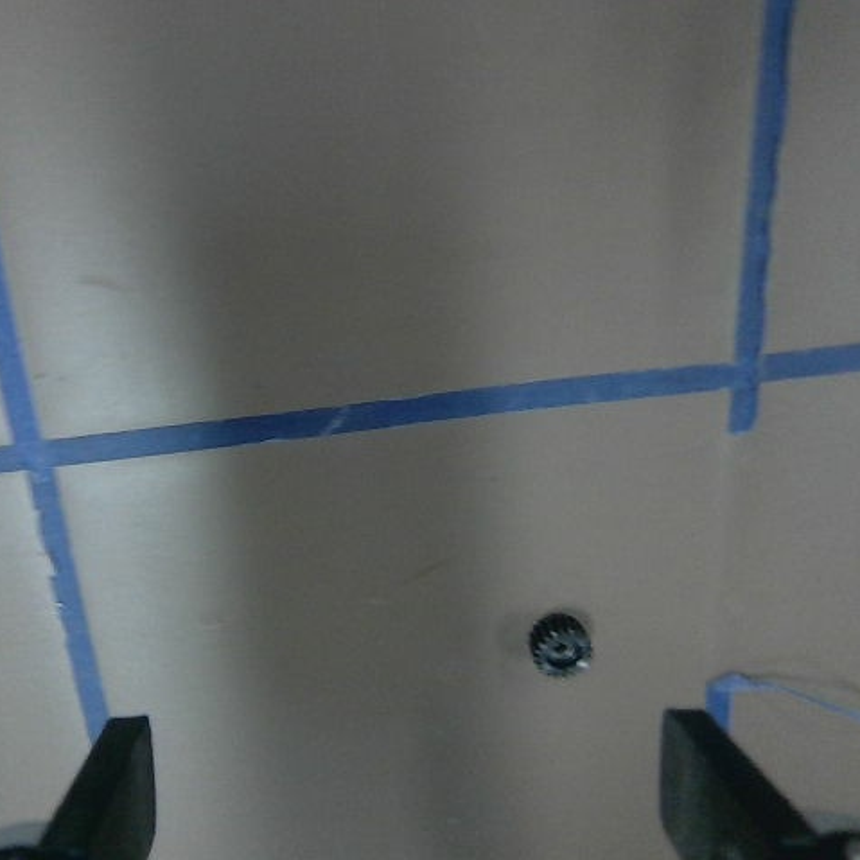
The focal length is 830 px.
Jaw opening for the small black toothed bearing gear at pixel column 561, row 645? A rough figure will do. 0.02 metres
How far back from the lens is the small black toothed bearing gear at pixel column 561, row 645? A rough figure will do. 0.31 metres
